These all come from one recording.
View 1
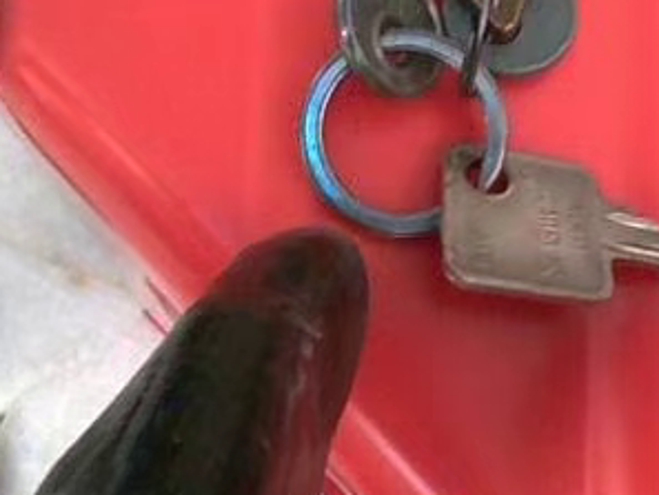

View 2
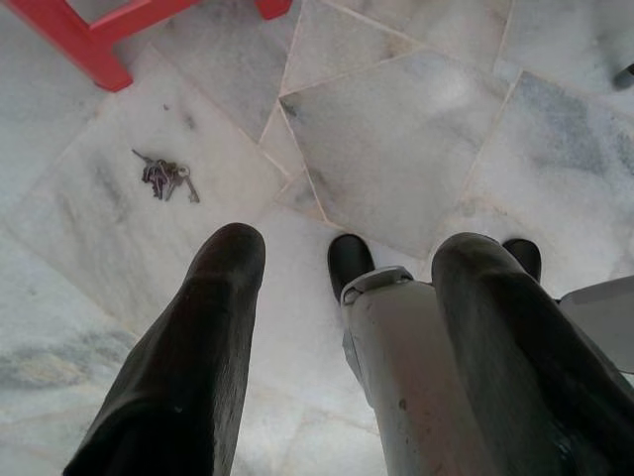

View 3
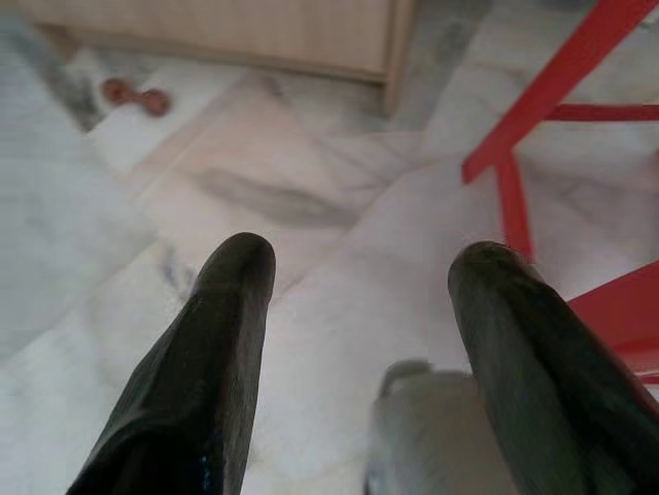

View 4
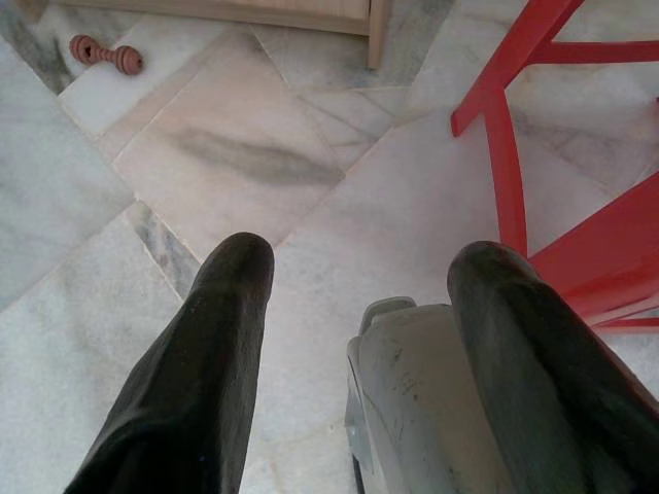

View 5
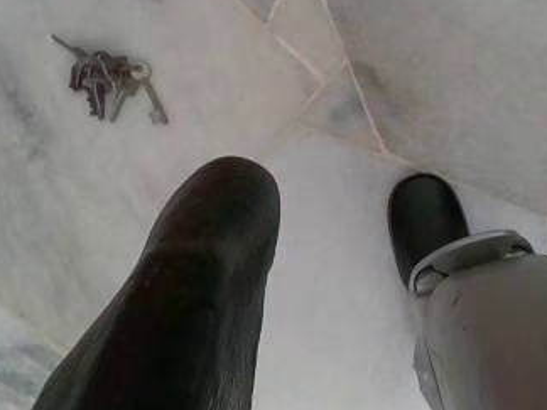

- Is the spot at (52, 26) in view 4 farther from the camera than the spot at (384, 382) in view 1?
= Yes
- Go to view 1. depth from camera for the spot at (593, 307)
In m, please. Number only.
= 0.120
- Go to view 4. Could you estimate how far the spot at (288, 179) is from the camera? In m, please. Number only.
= 0.593
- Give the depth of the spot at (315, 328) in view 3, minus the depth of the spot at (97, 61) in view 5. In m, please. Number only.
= -0.101
